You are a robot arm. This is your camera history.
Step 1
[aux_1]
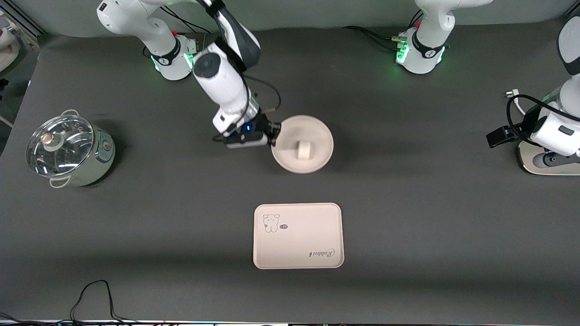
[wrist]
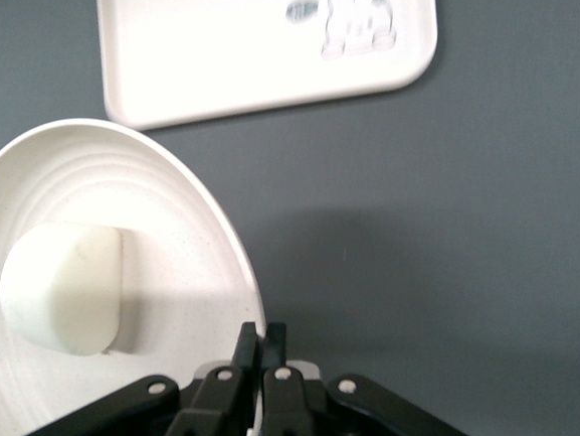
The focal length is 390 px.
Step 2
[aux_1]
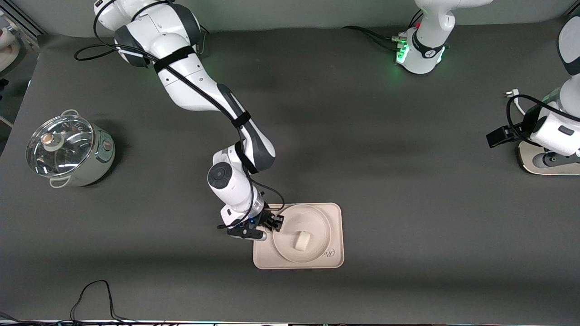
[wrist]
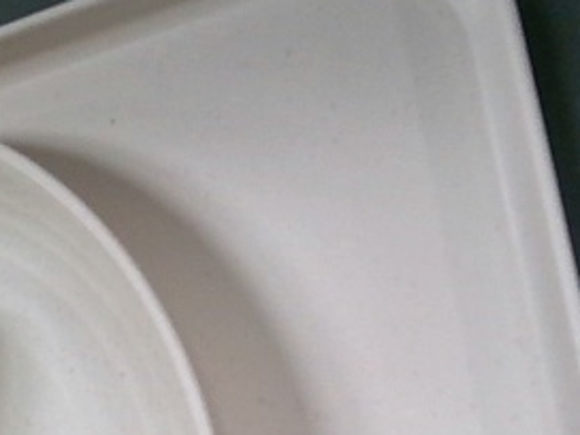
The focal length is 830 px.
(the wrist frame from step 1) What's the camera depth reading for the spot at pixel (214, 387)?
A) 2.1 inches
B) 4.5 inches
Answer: B
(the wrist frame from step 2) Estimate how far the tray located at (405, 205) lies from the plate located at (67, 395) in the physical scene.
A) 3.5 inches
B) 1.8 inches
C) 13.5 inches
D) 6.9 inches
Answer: A
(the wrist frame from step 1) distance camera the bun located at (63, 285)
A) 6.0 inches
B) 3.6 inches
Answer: A
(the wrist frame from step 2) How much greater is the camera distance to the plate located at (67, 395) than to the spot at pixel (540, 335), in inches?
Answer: 1.1 inches
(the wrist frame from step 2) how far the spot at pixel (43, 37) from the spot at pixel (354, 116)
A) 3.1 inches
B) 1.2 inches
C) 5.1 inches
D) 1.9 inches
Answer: A
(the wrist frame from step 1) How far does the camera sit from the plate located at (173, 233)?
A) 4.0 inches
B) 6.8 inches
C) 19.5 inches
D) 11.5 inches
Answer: B
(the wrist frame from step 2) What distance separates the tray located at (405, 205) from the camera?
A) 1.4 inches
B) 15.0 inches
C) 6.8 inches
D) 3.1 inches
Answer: C
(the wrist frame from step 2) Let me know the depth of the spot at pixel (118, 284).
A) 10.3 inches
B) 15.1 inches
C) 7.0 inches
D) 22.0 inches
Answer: C
